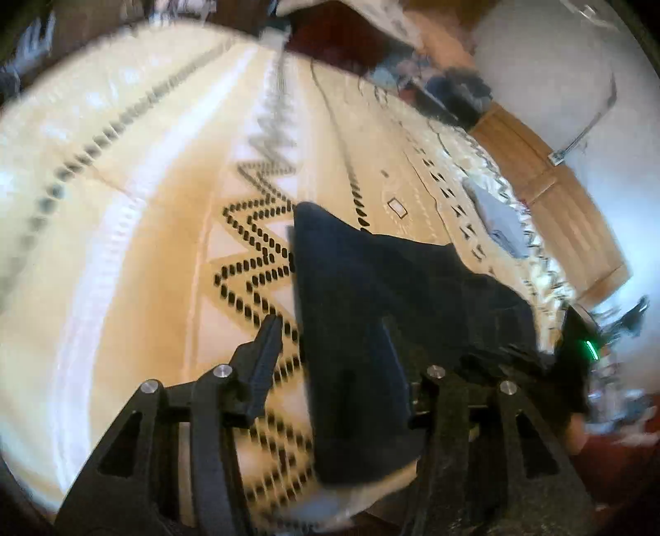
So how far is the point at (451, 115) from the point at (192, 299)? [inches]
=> Approx. 72.7 inches.
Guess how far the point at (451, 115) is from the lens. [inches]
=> Approx. 53.5 inches.
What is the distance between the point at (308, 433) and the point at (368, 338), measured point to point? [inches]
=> Approx. 3.3 inches.
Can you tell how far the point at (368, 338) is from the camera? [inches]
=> Approx. 7.3 inches.
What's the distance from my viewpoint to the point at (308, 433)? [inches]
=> Approx. 5.0 inches.
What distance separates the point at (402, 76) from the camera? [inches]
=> Approx. 51.6 inches.
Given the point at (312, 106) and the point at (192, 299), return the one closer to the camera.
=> The point at (192, 299).
